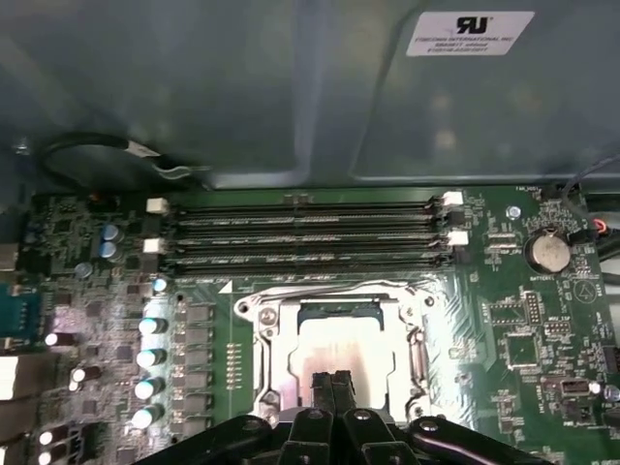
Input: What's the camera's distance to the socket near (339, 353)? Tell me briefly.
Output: Roughly 18.4 centimetres.
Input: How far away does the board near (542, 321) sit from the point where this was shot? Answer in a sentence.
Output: Its depth is about 19.9 centimetres.
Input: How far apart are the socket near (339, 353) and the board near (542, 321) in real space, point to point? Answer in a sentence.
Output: My estimate is 10.9 centimetres.
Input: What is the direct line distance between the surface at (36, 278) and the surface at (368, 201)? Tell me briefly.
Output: About 17.7 centimetres, straight-line.
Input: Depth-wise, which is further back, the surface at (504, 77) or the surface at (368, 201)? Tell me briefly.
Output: The surface at (368, 201), I'd say.
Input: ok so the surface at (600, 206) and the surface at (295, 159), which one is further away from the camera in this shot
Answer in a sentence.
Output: The farther one is the surface at (600, 206).
